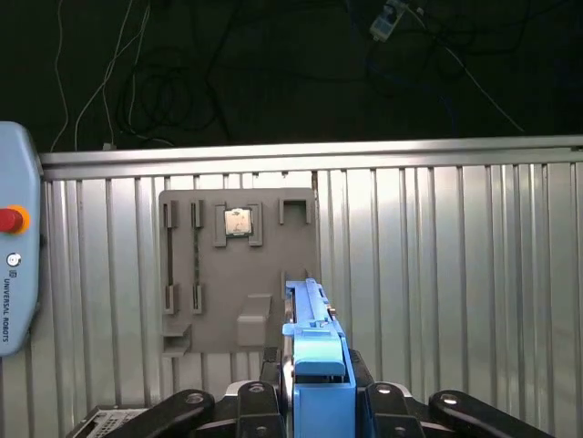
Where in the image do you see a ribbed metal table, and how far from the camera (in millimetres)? (455, 275), 491 mm
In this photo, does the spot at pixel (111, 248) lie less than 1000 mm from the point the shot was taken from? Yes
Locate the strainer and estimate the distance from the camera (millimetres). I don't see a strainer.
